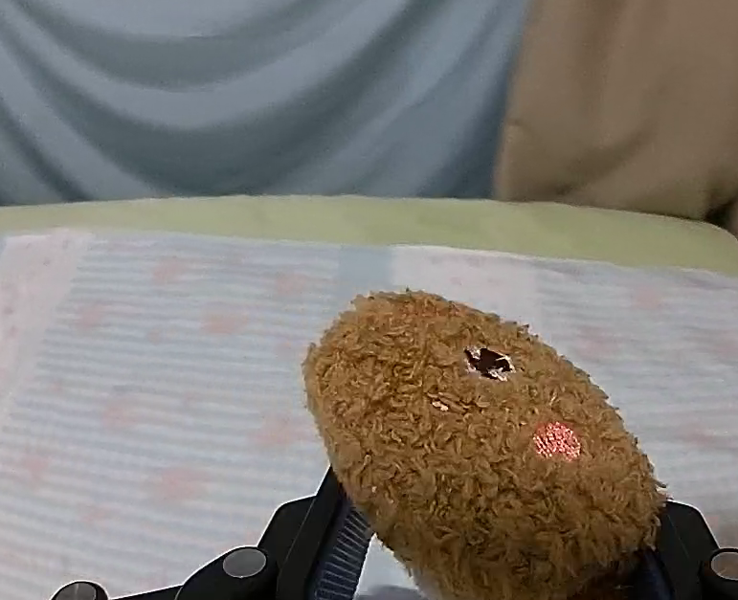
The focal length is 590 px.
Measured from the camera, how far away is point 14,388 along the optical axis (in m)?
0.580

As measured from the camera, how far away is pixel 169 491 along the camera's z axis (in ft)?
1.642

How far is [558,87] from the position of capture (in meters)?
0.720

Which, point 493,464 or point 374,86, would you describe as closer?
point 493,464

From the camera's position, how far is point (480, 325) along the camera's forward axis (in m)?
0.098

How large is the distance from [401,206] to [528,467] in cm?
75.7

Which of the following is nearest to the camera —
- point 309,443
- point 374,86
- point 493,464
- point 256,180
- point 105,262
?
point 493,464

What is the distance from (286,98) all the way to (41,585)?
0.810m

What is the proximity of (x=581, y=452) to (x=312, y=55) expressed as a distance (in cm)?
94.1

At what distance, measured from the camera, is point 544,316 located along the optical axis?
64.9 centimetres

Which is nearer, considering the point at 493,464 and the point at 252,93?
the point at 493,464

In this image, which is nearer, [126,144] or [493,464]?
[493,464]

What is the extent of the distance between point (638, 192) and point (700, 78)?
20.8 centimetres

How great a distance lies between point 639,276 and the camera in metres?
0.697

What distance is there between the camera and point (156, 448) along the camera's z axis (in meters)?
0.533

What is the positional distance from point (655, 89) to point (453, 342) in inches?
29.52

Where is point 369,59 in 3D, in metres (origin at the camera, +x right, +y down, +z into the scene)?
(-0.010, -0.393, 0.916)

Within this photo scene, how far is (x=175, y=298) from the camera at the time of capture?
2.226 feet

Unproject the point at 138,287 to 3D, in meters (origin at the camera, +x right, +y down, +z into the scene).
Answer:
(-0.287, -0.016, 0.691)

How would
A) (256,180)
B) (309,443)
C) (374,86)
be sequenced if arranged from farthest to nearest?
(256,180), (374,86), (309,443)

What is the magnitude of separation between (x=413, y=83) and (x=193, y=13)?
0.391 meters

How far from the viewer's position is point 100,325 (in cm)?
64.7

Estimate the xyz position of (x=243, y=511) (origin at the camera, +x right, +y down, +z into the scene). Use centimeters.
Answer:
(-11.6, 18.2, 48.8)
